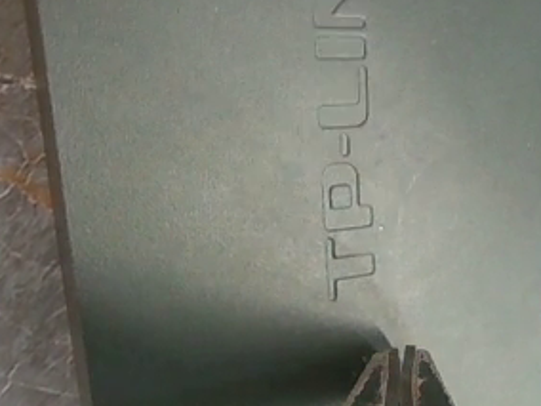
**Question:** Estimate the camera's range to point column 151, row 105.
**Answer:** around 12.9 centimetres

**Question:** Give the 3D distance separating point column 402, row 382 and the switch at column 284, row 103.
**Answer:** around 5.4 centimetres

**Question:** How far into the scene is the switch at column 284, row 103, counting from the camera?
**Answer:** around 13.6 centimetres

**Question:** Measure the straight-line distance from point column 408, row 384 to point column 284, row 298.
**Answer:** around 2.9 centimetres

